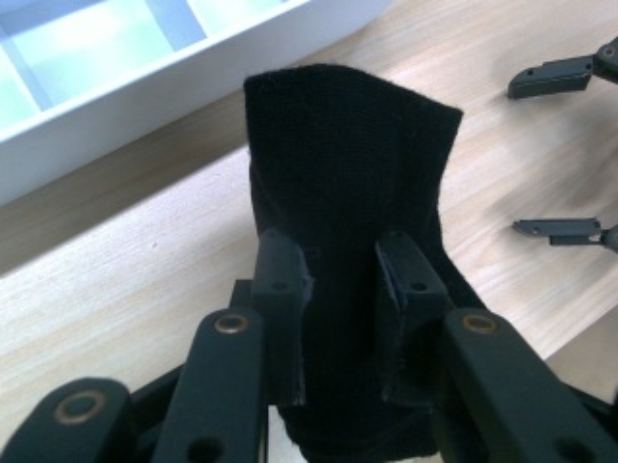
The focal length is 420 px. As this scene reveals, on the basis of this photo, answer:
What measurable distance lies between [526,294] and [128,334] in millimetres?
224

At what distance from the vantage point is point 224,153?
0.664 ft

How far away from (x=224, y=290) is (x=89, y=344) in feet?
0.21

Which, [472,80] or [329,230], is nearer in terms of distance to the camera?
[329,230]

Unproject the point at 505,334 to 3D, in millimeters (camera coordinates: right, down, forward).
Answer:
(31, 17, 69)

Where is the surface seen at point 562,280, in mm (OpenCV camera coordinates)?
(158, 31, 266)

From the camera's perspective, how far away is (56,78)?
0.586ft

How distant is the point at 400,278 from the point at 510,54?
240 mm

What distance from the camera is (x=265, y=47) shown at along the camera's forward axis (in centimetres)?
15.5

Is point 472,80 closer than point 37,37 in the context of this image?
No

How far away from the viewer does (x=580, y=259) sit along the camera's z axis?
10.66 inches

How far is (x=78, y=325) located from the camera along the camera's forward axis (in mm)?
178

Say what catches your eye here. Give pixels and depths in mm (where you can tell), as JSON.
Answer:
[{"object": "tray", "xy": [76, 87]}, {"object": "cloth", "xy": [346, 182], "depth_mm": 90}]

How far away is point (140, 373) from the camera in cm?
18.5

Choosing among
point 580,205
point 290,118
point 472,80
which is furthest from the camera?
point 580,205

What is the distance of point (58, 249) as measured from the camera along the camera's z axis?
6.97 inches

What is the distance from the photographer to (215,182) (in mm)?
200
